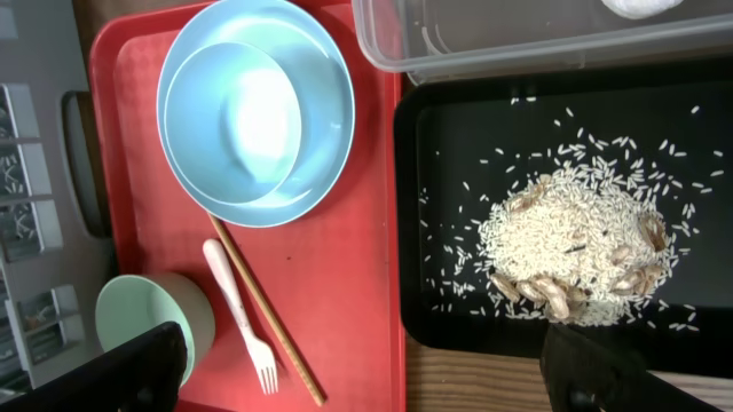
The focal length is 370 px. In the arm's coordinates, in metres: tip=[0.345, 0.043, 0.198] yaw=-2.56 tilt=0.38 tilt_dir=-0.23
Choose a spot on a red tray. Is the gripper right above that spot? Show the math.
Red tray: at (322, 259)
Spot straight below the gripper: (433, 210)
Gap right in the image ≈ -0.095 m
Gap up in the image ≈ -0.049 m
Image right, in the arm's axes = (cos(yaw), sin(yaw)) = (cos(-2.56), sin(-2.56)) = (-0.836, -0.549)
Image up, in the arm's axes = (-sin(yaw), cos(yaw)) = (0.549, -0.836)
Move = gap right · image right + gap up · image up = -0.095 · (-0.836, -0.549) + (-0.049) · (0.549, -0.836) = (0.053, 0.093) m
Target = tip + move = (0.345, 0.043) + (0.053, 0.093) = (0.398, 0.136) m
Distance to move = √(0.053² + 0.093²) = 0.107 m
Lined up (within 0.02 m)? 0.107 ≥ 0.02, so no
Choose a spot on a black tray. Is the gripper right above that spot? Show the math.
Black tray: at (459, 120)
Spot straight below the gripper: (433, 210)
Gap right in the image ≈ 0.017 m
Gap up in the image ≈ 0.068 m
Image right, in the arm's axes = (cos(yaw), sin(yaw)) = (cos(-2.56), sin(-2.56)) = (-0.836, -0.549)
Image up, in the arm's axes = (-sin(yaw), cos(yaw)) = (0.549, -0.836)
Move = gap right · image right + gap up · image up = 0.017 · (-0.836, -0.549) + 0.068 · (0.549, -0.836) = (0.023, -0.066) m
Target = tip + move = (0.345, 0.043) + (0.023, -0.066) = (0.368, -0.023) m
Distance to move = √(0.023² + (-0.066)²) = 0.070 m
Lined up (within 0.02 m)? 0.070 ≥ 0.02, so no
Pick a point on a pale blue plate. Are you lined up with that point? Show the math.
Pale blue plate: at (268, 24)
Spot straight below the gripper: (433, 210)
Gap right in the image ≈ -0.132 m
Gap up in the image ≈ 0.144 m
Image right, in the arm's axes = (cos(yaw), sin(yaw)) = (cos(-2.56), sin(-2.56)) = (-0.836, -0.549)
Image up, in the arm's axes = (-sin(yaw), cos(yaw)) = (0.549, -0.836)
Move = gap right · image right + gap up · image up = -0.132 · (-0.836, -0.549) + 0.144 · (0.549, -0.836) = (0.189, -0.048) m
Target = tip + move = (0.345, 0.043) + (0.189, -0.048) = (0.534, -0.005) m
Distance to move = √(0.189² + (-0.048)²) = 0.195 m
Lined up (within 0.02 m)? 0.195 ≥ 0.02, so no
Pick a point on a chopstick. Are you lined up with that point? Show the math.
Chopstick: at (230, 246)
Spot straight below the gripper: (433, 210)
Gap right in the image ≈ -0.185 m
Gap up in the image ≈ -0.045 m
Image right, in the arm's axes = (cos(yaw), sin(yaw)) = (cos(-2.56), sin(-2.56)) = (-0.836, -0.549)
Image up, in the arm's axes = (-sin(yaw), cos(yaw)) = (0.549, -0.836)
Move = gap right · image right + gap up · image up = -0.185 · (-0.836, -0.549) + (-0.045) · (0.549, -0.836) = (0.130, 0.139) m
Target = tip + move = (0.345, 0.043) + (0.130, 0.139) = (0.475, 0.182) m
Distance to move = √(0.130² + 0.139²) = 0.190 m
Lined up (within 0.02 m)? 0.190 ≥ 0.02, so no
